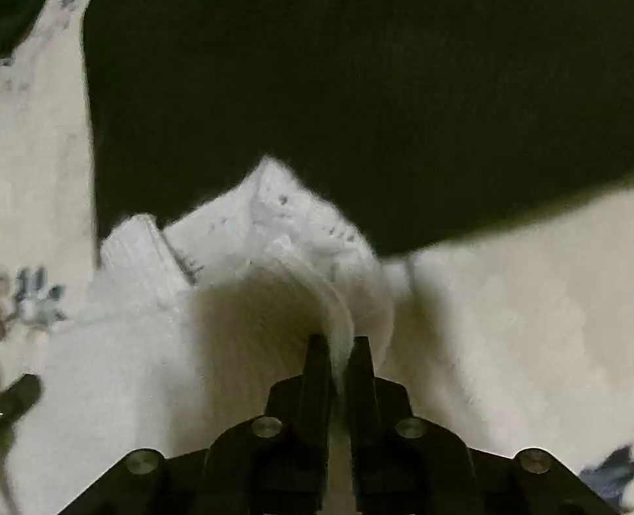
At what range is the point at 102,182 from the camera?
19.2 centimetres

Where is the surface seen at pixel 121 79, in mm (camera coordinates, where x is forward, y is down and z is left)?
(185, -94, 107)

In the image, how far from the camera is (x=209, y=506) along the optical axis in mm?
57

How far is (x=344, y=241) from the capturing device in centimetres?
14.2

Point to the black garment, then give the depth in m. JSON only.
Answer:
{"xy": [406, 30], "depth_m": 0.130}

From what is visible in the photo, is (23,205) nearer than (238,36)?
No

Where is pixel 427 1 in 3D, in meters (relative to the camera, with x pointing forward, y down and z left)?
(0.127, -0.097, -0.041)

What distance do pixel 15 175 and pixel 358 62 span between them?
1.147 ft

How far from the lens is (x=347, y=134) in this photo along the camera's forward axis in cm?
14.2

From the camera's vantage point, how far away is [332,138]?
144 millimetres

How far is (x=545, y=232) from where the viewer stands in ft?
0.485

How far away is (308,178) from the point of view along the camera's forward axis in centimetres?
14.7

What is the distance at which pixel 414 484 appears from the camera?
6.7cm

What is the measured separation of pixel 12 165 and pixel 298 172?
1.135 feet

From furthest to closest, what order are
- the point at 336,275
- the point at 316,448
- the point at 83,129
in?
1. the point at 83,129
2. the point at 336,275
3. the point at 316,448

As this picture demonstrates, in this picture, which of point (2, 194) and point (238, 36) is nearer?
point (238, 36)

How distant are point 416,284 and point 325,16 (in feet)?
0.385

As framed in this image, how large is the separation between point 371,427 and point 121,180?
168 mm
